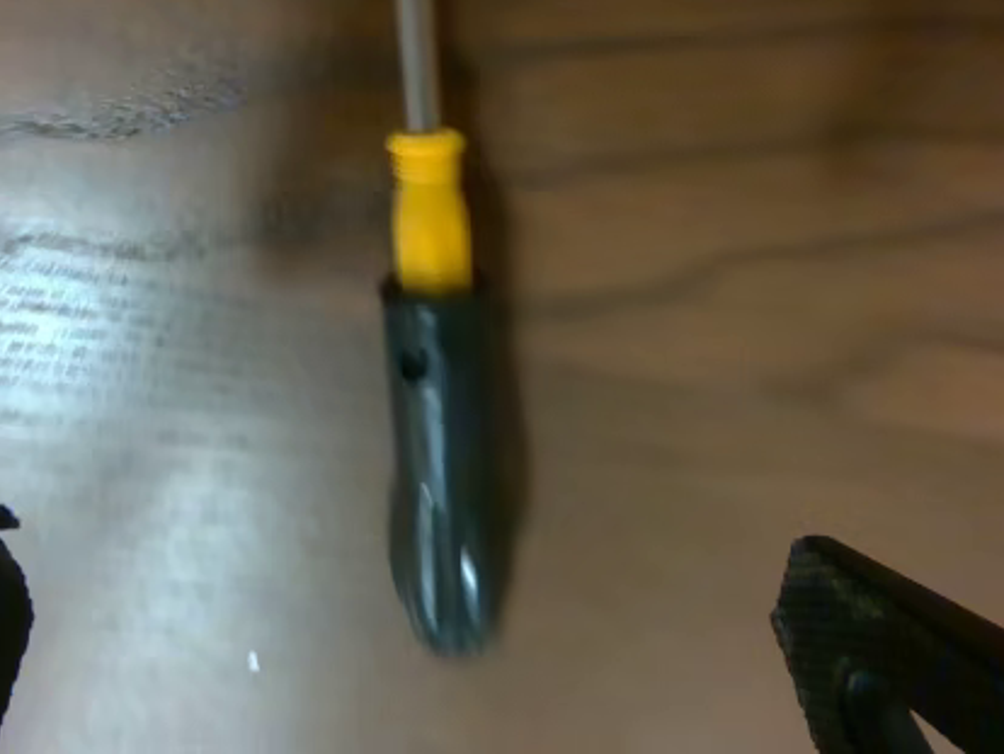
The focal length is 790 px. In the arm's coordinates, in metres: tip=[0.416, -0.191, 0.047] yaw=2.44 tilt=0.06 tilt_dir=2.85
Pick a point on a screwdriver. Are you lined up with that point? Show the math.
Screwdriver: at (447, 575)
Where the gripper would land: (382, 418)
Offset right in the picture ≈ 0.012 m
Offset up in the picture ≈ -0.031 m
Picture right, in the arm's axes = (cos(yaw), sin(yaw)) = (cos(2.44), sin(2.44)) = (-0.764, 0.645)
Picture up, in the arm's axes = (-sin(yaw), cos(yaw)) = (-0.645, -0.764)
Move = offset right · picture right + offset up · picture up = 0.012 · (-0.764, 0.645) + (-0.031) · (-0.645, -0.764) = (0.011, 0.031) m
Target = tip + move = (0.416, -0.191) + (0.011, 0.031) = (0.427, -0.160) m
Distance to move = √(0.011² + 0.031²) = 0.033 m
Lined up (within 0.02 m)? 0.033 ≥ 0.02, so no
